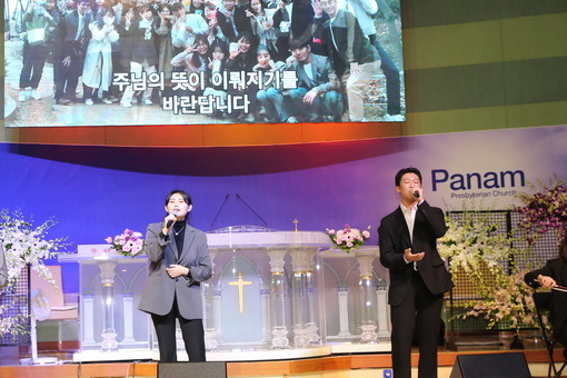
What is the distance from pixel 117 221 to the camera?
9.64 metres

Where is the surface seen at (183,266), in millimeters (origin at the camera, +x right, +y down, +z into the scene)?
(-667, 517, 5950)

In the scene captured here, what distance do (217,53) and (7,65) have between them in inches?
82.4

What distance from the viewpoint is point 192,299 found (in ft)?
19.4

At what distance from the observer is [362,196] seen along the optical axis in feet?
32.7

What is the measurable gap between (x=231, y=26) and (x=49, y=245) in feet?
9.44

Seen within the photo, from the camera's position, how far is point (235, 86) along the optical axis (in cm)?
891

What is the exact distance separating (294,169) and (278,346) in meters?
3.02

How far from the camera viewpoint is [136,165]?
32.3 feet

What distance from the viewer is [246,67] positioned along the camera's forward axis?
29.3ft

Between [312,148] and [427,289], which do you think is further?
[312,148]

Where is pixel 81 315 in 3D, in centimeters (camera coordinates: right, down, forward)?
(-174, 109, 759)

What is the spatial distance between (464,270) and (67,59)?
4324 mm

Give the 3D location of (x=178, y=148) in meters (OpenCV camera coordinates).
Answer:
(-1.18, -0.46, 9.95)

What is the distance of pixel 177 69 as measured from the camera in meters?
8.87

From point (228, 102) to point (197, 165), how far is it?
1.31 m

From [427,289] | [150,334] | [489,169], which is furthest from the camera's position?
[489,169]

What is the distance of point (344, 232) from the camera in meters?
7.67

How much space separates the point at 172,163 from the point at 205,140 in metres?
0.61

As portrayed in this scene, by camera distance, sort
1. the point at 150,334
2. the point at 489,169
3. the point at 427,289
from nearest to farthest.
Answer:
1. the point at 427,289
2. the point at 150,334
3. the point at 489,169

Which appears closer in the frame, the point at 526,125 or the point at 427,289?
the point at 427,289

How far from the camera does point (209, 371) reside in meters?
4.60

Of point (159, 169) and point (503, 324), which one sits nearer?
point (503, 324)
